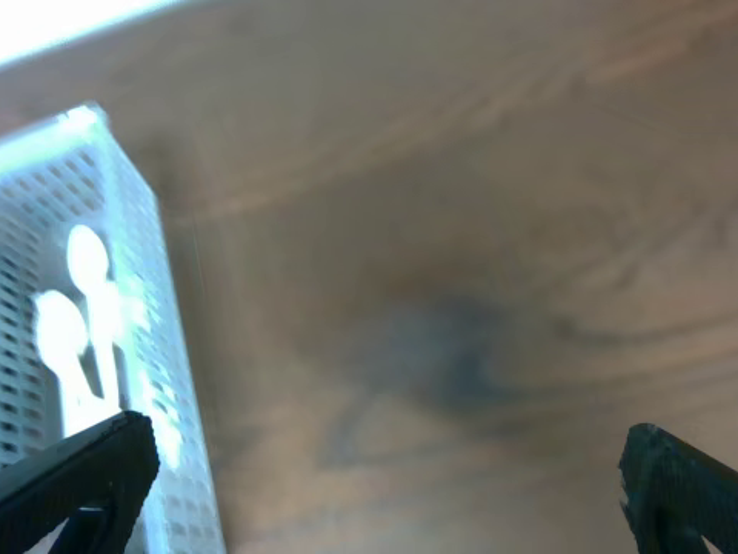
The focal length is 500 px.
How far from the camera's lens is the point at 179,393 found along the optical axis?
0.324m

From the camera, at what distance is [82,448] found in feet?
0.251

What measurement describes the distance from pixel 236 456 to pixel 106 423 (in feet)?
0.860

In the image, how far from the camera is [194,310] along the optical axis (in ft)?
1.258

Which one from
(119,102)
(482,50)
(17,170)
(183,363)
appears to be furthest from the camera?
(119,102)

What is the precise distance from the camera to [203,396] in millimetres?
349

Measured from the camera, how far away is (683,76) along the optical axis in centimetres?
40.3

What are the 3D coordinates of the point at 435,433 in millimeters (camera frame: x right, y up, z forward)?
(42, -97, 309)

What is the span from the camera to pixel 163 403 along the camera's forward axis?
29.2cm

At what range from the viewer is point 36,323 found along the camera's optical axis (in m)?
0.385

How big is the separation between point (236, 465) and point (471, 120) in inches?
12.70

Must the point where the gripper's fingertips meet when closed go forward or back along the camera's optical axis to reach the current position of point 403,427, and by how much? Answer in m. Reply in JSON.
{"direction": "forward", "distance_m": 0.220}

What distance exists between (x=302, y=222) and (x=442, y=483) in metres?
0.222

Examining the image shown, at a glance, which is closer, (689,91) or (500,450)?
(500,450)

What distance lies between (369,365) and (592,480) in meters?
0.151

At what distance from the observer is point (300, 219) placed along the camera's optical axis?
0.406 m

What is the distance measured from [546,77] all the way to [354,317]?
0.272 meters

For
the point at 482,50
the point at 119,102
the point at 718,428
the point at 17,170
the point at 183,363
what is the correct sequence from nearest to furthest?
the point at 718,428 → the point at 183,363 → the point at 17,170 → the point at 482,50 → the point at 119,102

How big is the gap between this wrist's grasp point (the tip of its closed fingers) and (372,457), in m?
0.228

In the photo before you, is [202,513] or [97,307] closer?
[202,513]

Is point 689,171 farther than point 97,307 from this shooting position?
No

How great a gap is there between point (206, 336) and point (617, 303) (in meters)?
0.289

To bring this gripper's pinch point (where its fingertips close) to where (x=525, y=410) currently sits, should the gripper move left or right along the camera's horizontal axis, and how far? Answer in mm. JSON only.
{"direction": "right", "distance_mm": 94}

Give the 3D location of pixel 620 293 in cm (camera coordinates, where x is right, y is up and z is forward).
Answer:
(16.9, -1.1, 32.8)

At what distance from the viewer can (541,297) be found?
33.7 cm

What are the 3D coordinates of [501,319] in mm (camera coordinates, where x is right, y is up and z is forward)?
(90, -29, 336)

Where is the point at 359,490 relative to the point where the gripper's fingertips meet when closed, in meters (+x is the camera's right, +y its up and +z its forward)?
(-0.009, -0.095, 0.208)
